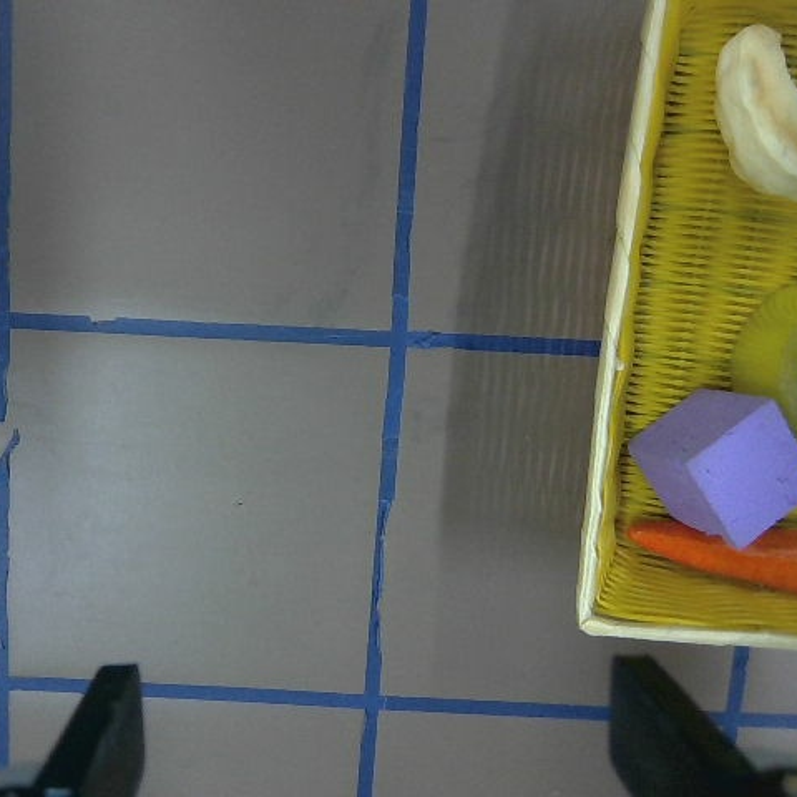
Could you work out how far sideways the hand has to go to line up with the tape? Report lengths in cm.

Right: 24.3 cm.

On the wrist camera, does the arm need to shift up or down to be pointed dead at the tape?

Up.

Along the approach vector, what's the offset from the TCP to the tape? Report lengths in cm.

27.6 cm.

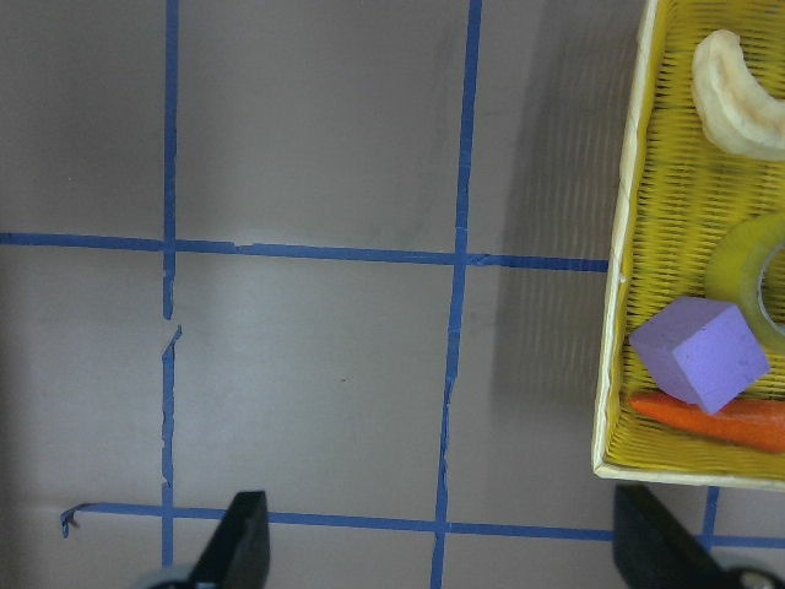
Could you work out how far sideways the hand has to go to line up with the tape? Report lengths in cm.

Right: 24.7 cm.

On the wrist camera, does the arm need to shift up or down to be pointed dead at the tape?

Up.

Along the approach vector, what's the offset from the TCP to the tape? Report lengths in cm.

27.7 cm.

